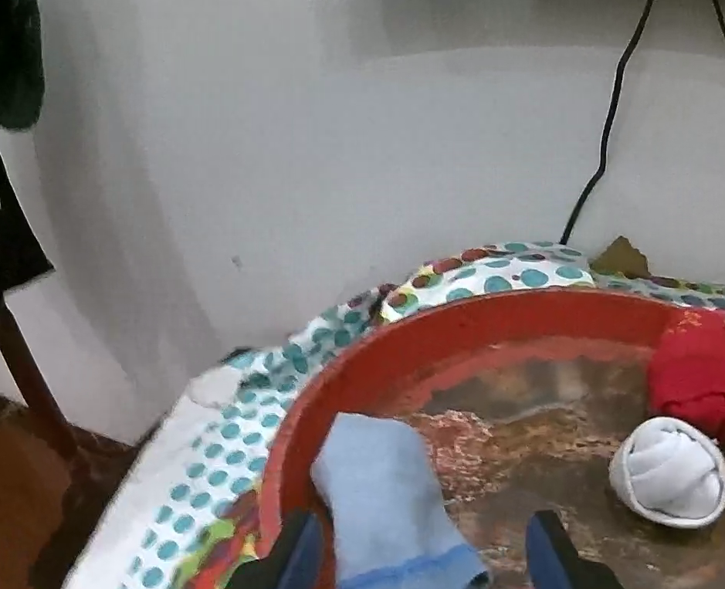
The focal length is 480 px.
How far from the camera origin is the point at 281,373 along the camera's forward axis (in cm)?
61.2

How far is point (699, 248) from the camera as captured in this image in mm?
402

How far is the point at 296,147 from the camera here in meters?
0.568

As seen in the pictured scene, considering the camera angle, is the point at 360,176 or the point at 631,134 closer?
the point at 631,134

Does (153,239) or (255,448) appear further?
(153,239)

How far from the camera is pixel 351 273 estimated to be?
2.001 ft

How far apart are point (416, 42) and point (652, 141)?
25.8 centimetres

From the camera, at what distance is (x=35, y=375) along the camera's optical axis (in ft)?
2.538

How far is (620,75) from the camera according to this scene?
14.07 inches

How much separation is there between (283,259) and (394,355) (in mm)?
370

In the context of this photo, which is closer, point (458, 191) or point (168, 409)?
point (458, 191)

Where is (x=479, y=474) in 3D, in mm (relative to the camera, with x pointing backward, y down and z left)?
(-229, 93, -61)

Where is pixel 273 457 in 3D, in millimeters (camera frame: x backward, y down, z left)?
(-211, 74, 43)

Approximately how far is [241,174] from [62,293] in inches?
26.45

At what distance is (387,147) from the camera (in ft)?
1.704

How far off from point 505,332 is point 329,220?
1.030 ft

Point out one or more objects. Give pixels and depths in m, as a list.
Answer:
- white sock ball (670, 468): 0.160 m
- red sock roll (701, 376): 0.210 m
- light blue sock roll (392, 522): 0.170 m

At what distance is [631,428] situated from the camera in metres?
0.237
